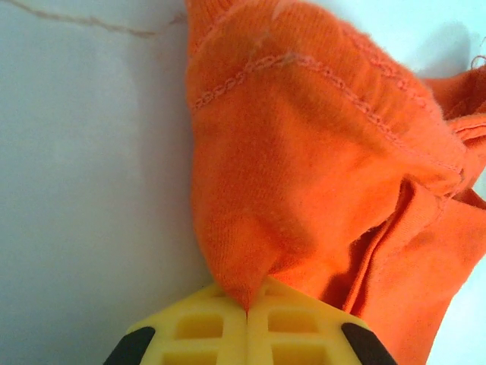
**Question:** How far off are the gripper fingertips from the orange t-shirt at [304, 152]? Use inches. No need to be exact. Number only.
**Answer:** 2

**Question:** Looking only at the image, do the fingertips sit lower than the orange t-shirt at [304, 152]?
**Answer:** yes

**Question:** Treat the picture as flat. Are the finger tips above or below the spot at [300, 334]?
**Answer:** above

